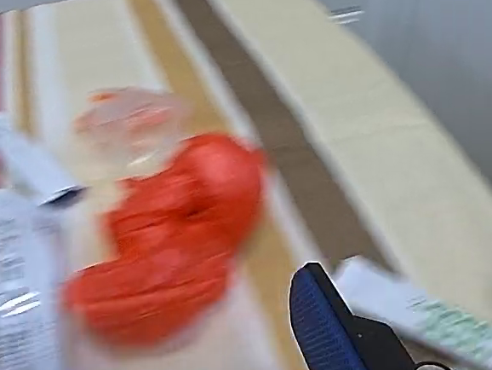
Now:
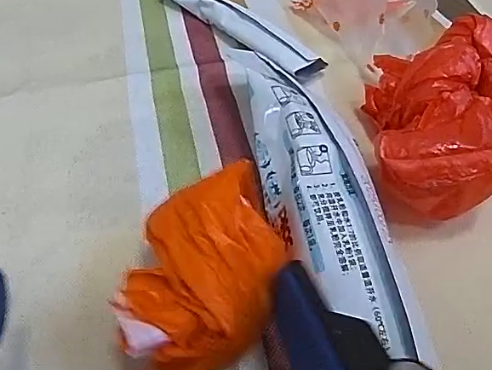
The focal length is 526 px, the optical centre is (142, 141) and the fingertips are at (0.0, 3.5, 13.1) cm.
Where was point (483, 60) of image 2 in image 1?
[195, 187]
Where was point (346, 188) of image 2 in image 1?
[37, 326]
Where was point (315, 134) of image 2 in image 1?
[20, 277]
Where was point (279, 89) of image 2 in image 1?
out of view
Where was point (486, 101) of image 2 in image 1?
[196, 228]
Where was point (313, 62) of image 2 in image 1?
[65, 192]
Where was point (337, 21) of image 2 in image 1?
[105, 141]
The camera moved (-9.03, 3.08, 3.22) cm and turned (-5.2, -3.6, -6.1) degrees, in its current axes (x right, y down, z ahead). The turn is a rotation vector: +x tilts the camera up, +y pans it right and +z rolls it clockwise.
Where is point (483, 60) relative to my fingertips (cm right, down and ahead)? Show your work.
In image 1: (195, 187)
Lens distortion: too large to triangulate
Depth by eye ≈ 15.8 cm
Right of the camera ≈ 12.2 cm
Down from the camera ≈ -2.9 cm
Offset = (right, down, depth) − fingertips = (12.2, -2.9, 15.8) − (0.0, 3.5, 13.1) = (12.2, -6.4, 2.7) cm
Between the fingers? no
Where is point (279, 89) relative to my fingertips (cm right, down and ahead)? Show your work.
In image 1: out of view, so can't triangulate
Depth by eye ≈ 16.4 cm
Right of the camera ≈ 4.4 cm
Down from the camera ≈ -1.7 cm
Offset = (right, down, depth) − fingertips = (4.4, -1.7, 16.4) − (0.0, 3.5, 13.1) = (4.4, -5.2, 3.3) cm
Between the fingers? no
